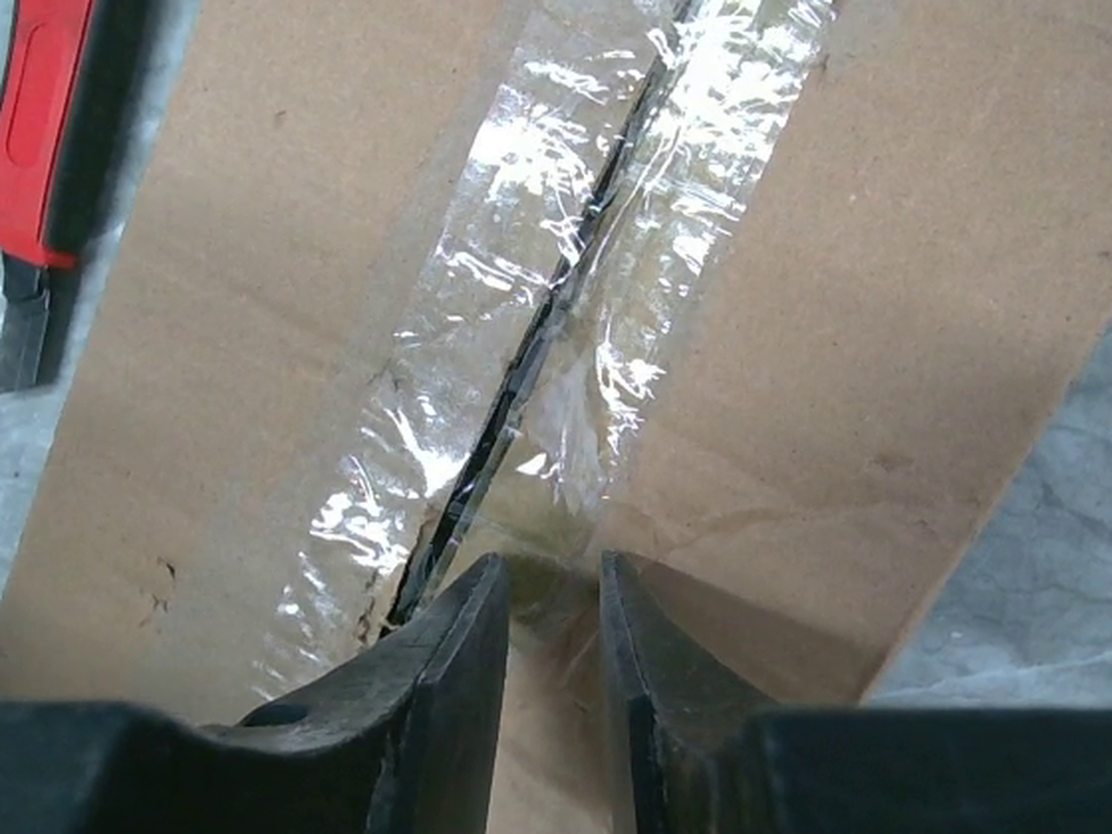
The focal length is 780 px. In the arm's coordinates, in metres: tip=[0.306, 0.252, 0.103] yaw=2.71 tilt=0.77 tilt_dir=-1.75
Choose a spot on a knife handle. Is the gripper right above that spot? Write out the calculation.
Knife handle: pixel (68, 88)
Spot straight below the gripper: (550, 569)
Offset right in the picture ≈ -0.172 m
Offset up in the picture ≈ 0.123 m
Picture right, in the arm's axes = (cos(yaw), sin(yaw)) = (cos(2.71), sin(2.71)) = (-0.908, 0.418)
Picture up, in the arm's axes = (-sin(yaw), cos(yaw)) = (-0.418, -0.908)
Move = offset right × picture right + offset up × picture up = -0.172 × (-0.908, 0.418) + 0.123 × (-0.418, -0.908) = (0.105, -0.184) m
Target = tip + move = (0.306, 0.252) + (0.105, -0.184) = (0.411, 0.068) m
Distance to move = √(0.105² + (-0.184)²) = 0.212 m
Lined up (within 0.02 m)? 0.212 ≥ 0.02, so no
